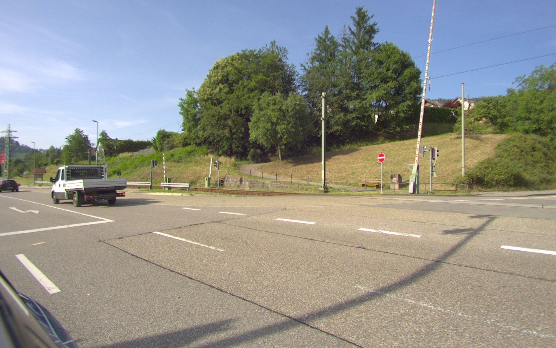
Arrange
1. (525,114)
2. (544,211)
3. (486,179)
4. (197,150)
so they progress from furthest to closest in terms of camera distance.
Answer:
1. (197,150)
2. (525,114)
3. (486,179)
4. (544,211)

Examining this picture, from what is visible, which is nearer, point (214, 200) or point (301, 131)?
point (214, 200)

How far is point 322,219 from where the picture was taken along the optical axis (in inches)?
375

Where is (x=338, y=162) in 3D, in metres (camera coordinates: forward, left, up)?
(33.88, -7.57, 1.21)

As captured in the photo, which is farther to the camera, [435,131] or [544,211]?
[435,131]

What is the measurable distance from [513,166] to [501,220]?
20689 mm

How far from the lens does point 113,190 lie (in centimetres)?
1477

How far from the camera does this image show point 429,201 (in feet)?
45.3

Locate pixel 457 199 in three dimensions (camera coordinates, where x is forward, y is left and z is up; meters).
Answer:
(15.53, -9.91, -1.39)

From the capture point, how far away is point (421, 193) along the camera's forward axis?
19.8 meters

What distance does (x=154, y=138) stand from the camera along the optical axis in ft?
208

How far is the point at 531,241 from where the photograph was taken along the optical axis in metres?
6.00

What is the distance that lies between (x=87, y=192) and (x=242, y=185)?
18741mm

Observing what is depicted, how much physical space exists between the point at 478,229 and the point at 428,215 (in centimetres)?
242

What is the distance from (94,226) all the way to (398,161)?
2864cm

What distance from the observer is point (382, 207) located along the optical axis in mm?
12047

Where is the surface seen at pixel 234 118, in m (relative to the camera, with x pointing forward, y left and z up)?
(46.86, 6.41, 8.61)

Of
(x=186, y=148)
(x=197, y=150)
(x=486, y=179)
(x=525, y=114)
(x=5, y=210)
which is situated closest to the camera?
(x=5, y=210)

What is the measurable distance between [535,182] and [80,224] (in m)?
33.3

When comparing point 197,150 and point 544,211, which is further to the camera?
point 197,150

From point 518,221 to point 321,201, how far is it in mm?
8068

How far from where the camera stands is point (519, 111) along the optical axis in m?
36.2

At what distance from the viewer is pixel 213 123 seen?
41122mm
